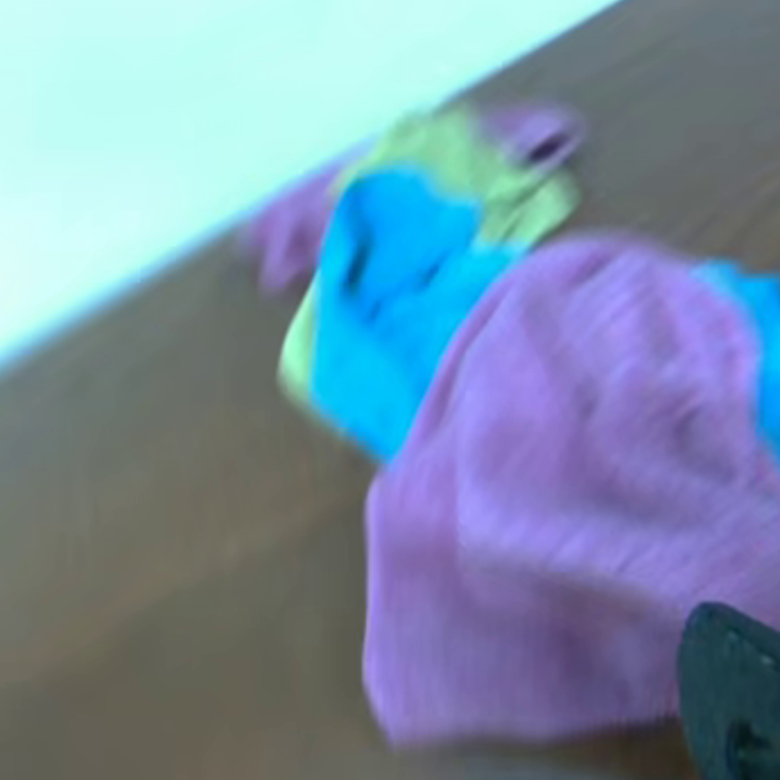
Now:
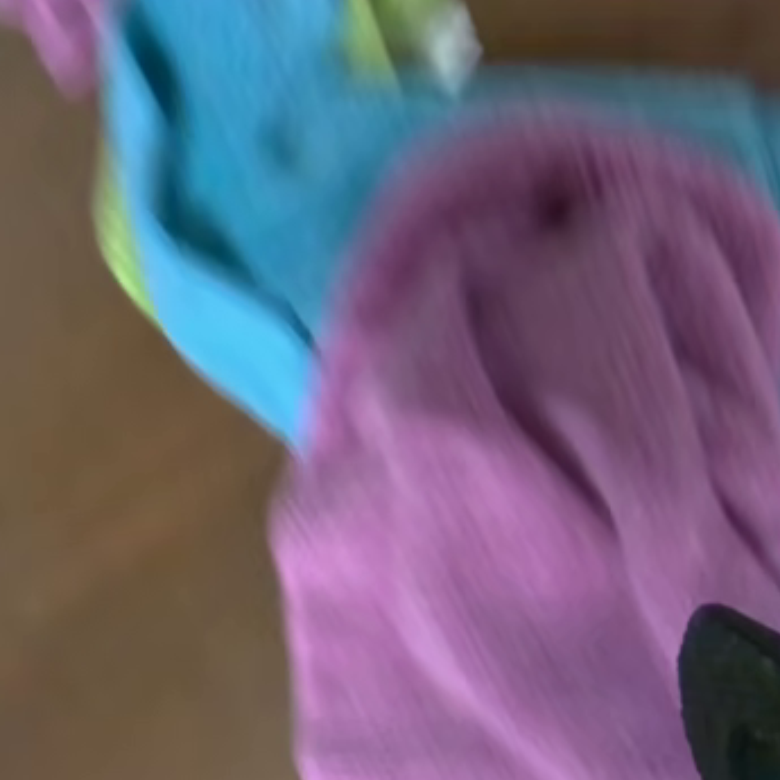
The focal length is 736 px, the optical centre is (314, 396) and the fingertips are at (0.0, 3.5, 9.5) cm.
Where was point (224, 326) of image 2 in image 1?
[365, 371]
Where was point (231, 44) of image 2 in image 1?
[414, 226]
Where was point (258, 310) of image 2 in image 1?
[392, 358]
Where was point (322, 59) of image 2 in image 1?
[465, 244]
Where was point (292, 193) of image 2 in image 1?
[429, 299]
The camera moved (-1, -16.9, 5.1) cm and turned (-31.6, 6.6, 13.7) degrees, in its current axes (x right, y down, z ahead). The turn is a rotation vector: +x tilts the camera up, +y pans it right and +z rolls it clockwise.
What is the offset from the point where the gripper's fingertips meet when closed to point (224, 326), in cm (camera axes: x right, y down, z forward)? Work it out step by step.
Same point in image 1: (365, 371)
Lens distortion: small
Corrected for the turn = (365, 371) rotated by (31.6, -6.6, -13.7) degrees = (215, -91)
Disparity in y = -91 − 326 = -417 px
Pixels from centre = -91 − 396 = -487 px
Depth = (focal length × move down − pixels from centre × move ahead) ÷ disparity = (736 × (-16.9) − (-487) × 5.1) ÷ (-417) = (-12438.4 − (-2483.7)) ÷ (-417) = -9954.7 ÷ (-417) = 23.9 cm
Right of the camera = (x − centre x) × depth ÷ focal length = (224 − 314) × 23.9 ÷ 736 = -2.9 cm
Down from the camera = (y − centre y) × depth ÷ focal length = (326 − 396) × 23.9 ÷ 736 = -2.3 cm
From the fingertips = (right, down, depth) − fingertips = (-2.9, -2.3, 23.9) − (0.0, 3.5, 9.5) = (-2.9, -5.8, 14.4) cm
If I closed now, would that point be between the fingertips? no
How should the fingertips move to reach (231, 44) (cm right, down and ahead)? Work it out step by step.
Same point in image 1: (414, 226)
Lens distortion: small
Corrected for the turn = (414, 226) rotated by (31.6, -6.6, -13.7) degrees = (228, -340)
Disparity in y = -340 − 44 = -384 px
Pixels from centre = -340 − 396 = -736 px
Depth = (focal length × move down − pixels from centre × move ahead) ÷ disparity = (736 × (-16.9) − (-736) × 5.1) ÷ (-384) = (-12438.4 − (-3753.6)) ÷ (-384) = -8684.8 ÷ (-384) = 22.6 cm
Right of the camera = (x − centre x) × depth ÷ focal length = (231 − 314) × 22.6 ÷ 736 = -2.5 cm
Down from the camera = (y − centre y) × depth ÷ focal length = (44 − 396) × 22.6 ÷ 736 = -10.8 cm
From the fingertips = (right, down, depth) − fingertips = (-2.5, -10.8, 22.6) − (0.0, 3.5, 9.5) = (-2.5, -14.3, 13.1) cm
If I closed now, would that point be between the fingertips? no
